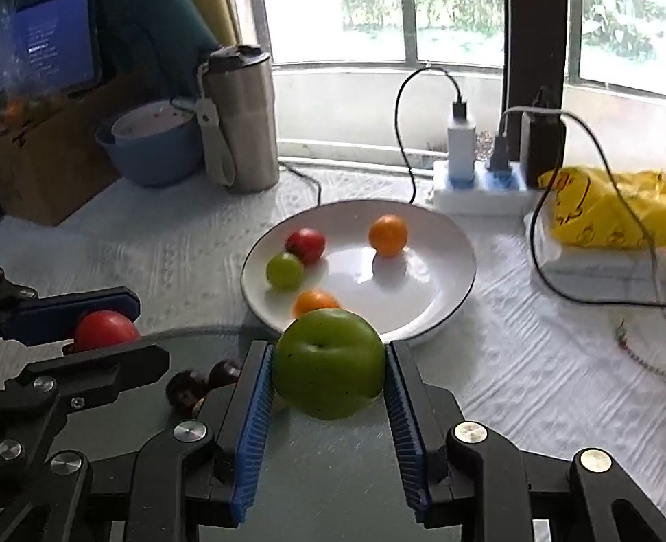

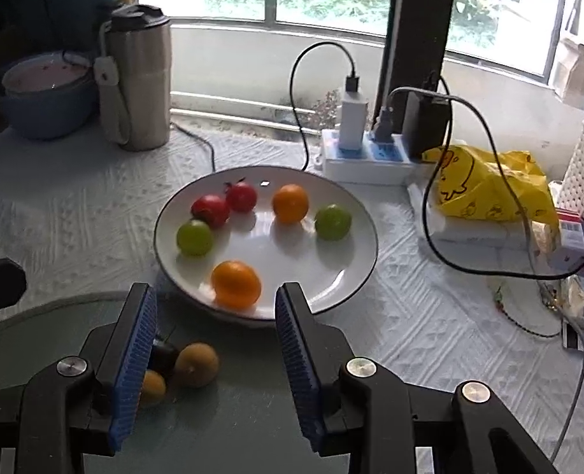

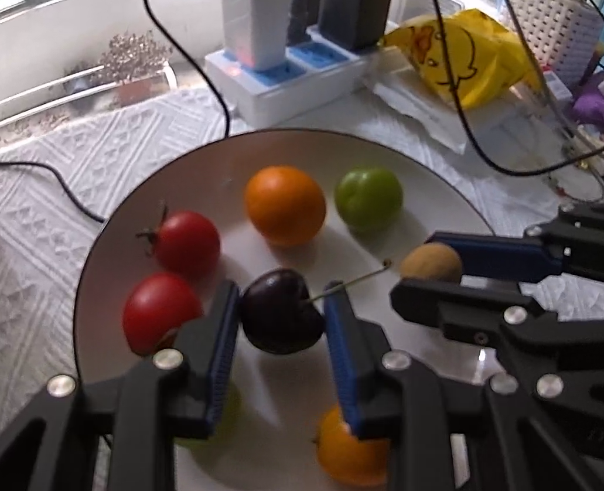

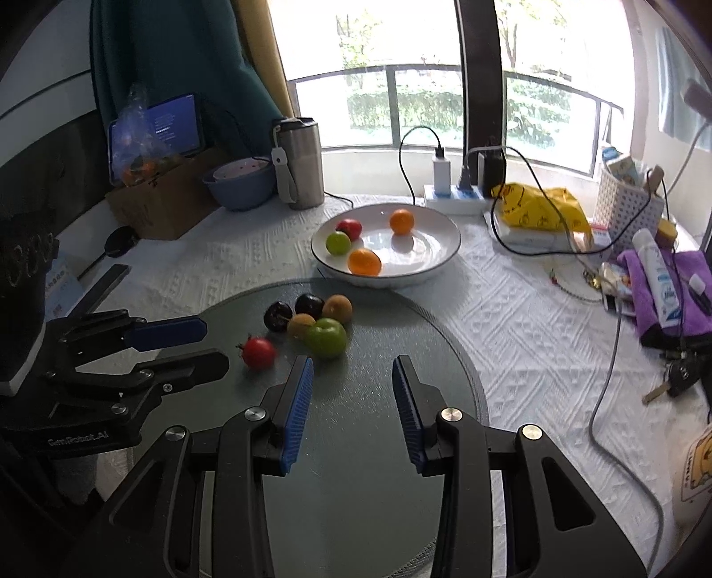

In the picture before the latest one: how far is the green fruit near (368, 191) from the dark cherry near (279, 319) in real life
about 7.4 cm
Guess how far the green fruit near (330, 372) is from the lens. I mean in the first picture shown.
about 10.8 cm
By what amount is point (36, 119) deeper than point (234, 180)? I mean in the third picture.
about 104.6 cm
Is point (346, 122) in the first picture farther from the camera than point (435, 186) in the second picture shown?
yes
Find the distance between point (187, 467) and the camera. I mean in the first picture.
about 7.3 cm
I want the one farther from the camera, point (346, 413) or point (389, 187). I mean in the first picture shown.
point (389, 187)
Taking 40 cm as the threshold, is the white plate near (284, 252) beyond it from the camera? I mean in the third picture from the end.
no
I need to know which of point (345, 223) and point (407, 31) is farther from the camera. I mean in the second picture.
point (407, 31)
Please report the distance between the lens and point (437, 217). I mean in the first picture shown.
about 35.2 cm
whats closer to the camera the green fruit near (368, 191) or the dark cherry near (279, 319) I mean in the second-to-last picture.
the dark cherry
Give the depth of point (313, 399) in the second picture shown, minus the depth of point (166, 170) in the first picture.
-41.4 cm
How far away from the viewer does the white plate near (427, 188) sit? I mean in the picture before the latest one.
about 16.9 cm
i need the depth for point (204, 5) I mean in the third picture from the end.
about 169.2 cm
